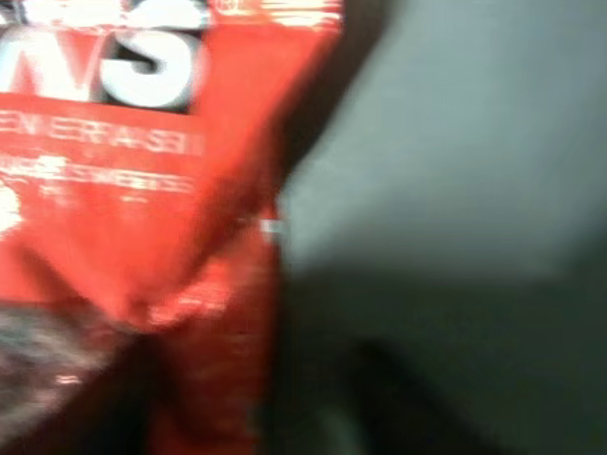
(1) Compute the lateral displacement of the red snack bag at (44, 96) from the center of the fingertips. I need it in inches.
Solution: 1.5 to the left
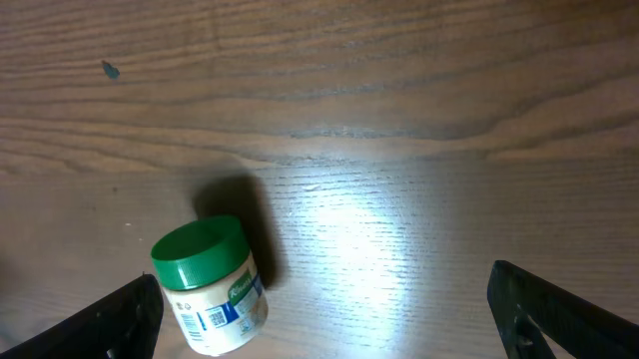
(2) Compute the lateral displacement of the barcode at (187, 318) from the center of the fingertips. I need it in inches.
Solution: 3.5 to the left
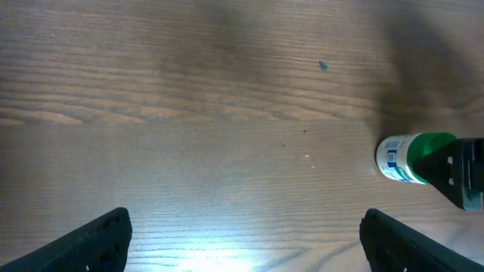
(3) Compute the lateral displacement of the barcode label at (392, 144) from the center of the fingertips. I need it in inches.
Solution: 8.2 to the right
